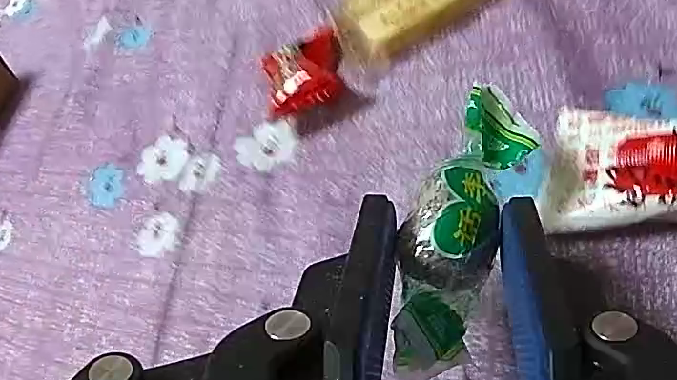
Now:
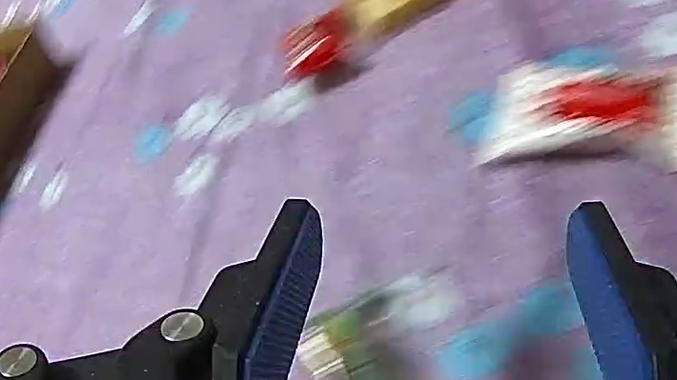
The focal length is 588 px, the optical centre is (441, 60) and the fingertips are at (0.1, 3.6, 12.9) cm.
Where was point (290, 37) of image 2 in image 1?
[272, 63]
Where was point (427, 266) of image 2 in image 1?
[460, 373]
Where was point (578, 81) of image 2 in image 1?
[651, 133]
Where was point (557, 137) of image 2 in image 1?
[632, 209]
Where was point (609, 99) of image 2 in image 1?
out of view
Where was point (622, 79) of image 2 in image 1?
out of view
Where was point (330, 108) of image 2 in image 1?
[320, 156]
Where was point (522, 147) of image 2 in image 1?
[585, 220]
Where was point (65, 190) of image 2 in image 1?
[12, 239]
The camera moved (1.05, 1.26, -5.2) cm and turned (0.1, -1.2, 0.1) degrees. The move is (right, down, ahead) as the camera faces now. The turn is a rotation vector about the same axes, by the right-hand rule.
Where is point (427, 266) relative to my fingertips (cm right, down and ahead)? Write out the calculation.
In image 1: (460, 373)
Lens distortion: too large to triangulate
Depth by eye: about 18.1 cm
Right of the camera: about -0.4 cm
Down from the camera: about 6.6 cm
From the fingertips = (right, down, depth) - fingertips = (-0.4, 6.6, 18.1) - (0.1, 3.6, 12.9) = (-0.5, 3.0, 5.2) cm
Between the fingers? no
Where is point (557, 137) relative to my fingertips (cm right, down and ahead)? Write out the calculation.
In image 1: (632, 209)
Lens distortion: significant, but it mostly cancels in the depth
Without the rotation = (632, 209) rotated by (-0.1, 1.2, -0.1) degrees = (646, 211)
Parallax in x = 646 - 557 = 89 px
Pixels from centre = 646 - 441 = 205 px
Depth = (focal length * move right - pixels from centre * move ahead) / parallax = (588 * 1.05 - 205 * (-5.2)) / 89 = (617.4 - (-1066)) / 89 = 1683.4 / 89 = 18.9 cm
Right of the camera = (x - centre x) * depth / focal length = (557 - 441) * 18.9 / 588 = 3.7 cm
Down from the camera = (y - centre y) * depth / focal length = (137 - 60) * 18.9 / 588 = 2.5 cm
From the fingertips = (right, down, depth) - fingertips = (3.7, 2.5, 18.9) - (0.1, 3.6, 12.9) = (3.6, -1.1, 6.0) cm
Between the fingers? no
